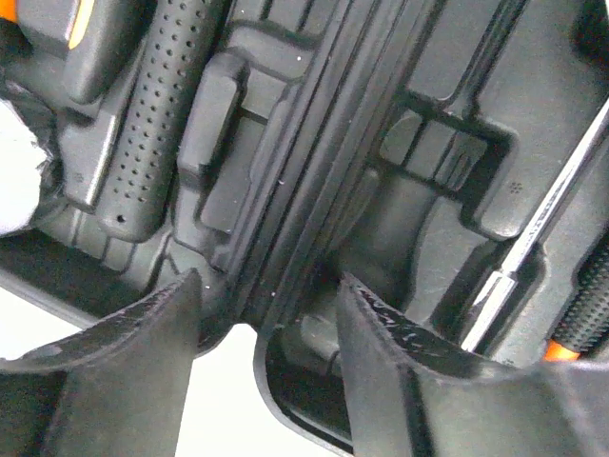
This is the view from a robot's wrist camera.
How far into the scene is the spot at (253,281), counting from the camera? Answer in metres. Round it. Approximately 0.13 m.
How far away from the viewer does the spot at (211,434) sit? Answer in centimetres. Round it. Roughly 19 cm.
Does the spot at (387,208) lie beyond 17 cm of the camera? no
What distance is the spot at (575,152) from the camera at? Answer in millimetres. About 115 mm.
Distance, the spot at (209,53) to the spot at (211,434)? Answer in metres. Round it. Roughly 0.16 m.
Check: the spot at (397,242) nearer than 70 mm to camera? no
